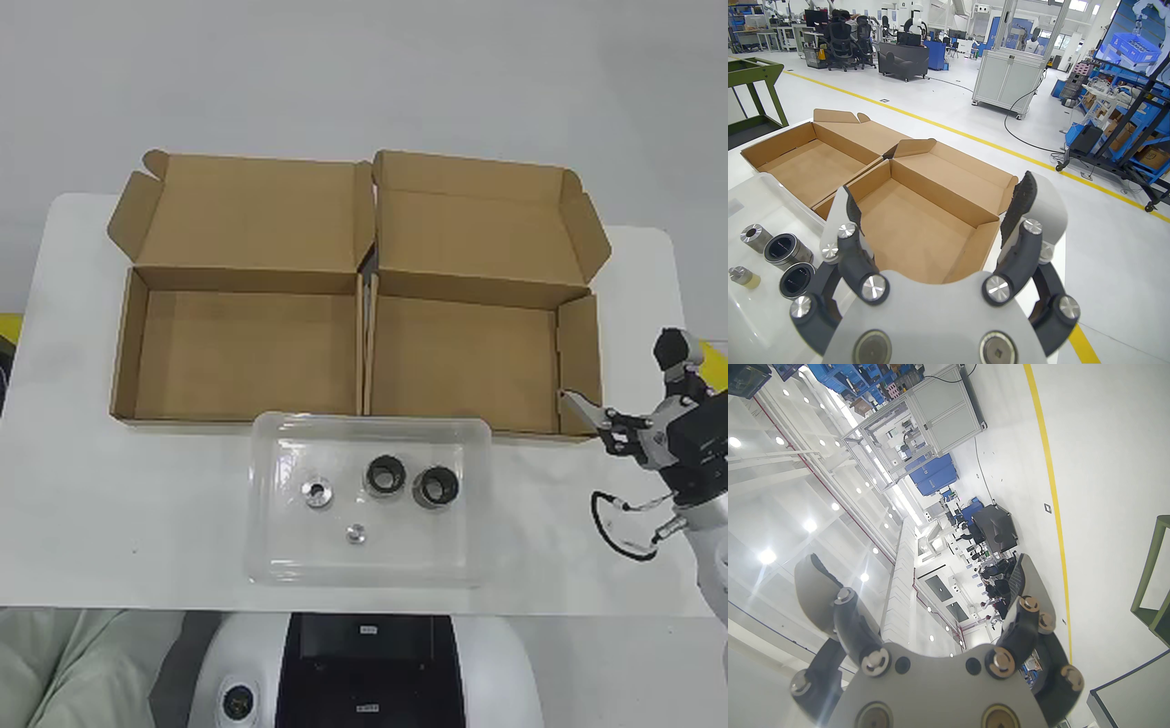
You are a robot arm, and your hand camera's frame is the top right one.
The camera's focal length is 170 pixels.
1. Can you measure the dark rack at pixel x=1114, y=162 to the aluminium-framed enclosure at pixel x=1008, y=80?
Approximately 182 cm
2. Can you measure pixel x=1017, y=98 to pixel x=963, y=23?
Approximately 595 cm
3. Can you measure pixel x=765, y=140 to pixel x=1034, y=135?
Approximately 271 cm
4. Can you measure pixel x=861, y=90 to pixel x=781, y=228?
Approximately 299 cm
